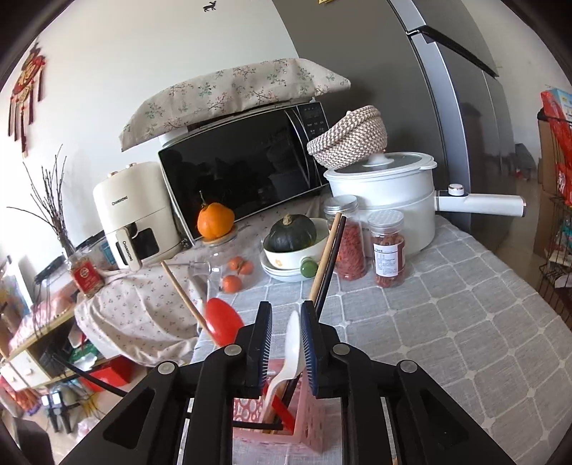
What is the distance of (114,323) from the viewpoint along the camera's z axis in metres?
0.470

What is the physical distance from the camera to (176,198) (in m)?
0.459

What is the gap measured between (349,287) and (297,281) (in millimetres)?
105

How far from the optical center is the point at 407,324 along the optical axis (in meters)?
0.265

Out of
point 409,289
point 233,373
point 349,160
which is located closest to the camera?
point 233,373

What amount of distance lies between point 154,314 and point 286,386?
50.3 centimetres

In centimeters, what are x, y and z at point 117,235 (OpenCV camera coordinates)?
(-42.1, -4.1, 42.4)

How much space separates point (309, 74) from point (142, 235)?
61.9 cm

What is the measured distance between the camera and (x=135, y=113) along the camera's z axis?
1.071 ft

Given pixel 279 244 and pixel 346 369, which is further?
pixel 279 244

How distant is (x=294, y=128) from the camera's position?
0.506 meters

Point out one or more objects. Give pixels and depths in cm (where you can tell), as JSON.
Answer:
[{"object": "white spoon", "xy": [294, 343]}, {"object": "back stand jars", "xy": [388, 249], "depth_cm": 30.8}, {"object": "holder", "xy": [315, 429], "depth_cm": 15.2}, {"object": "microwave", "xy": [243, 172], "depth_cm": 50.7}, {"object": "squash", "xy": [291, 234], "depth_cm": 42.3}, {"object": "white pot", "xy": [386, 193], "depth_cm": 32.6}]

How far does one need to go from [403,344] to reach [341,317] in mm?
109

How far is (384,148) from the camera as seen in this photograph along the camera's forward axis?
0.368 meters

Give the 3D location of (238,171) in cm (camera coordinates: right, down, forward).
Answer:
(-11.9, -19.4, 50.0)

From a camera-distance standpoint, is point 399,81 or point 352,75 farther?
point 352,75

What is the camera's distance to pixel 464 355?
0.596 feet

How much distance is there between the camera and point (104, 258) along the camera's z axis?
0.534m
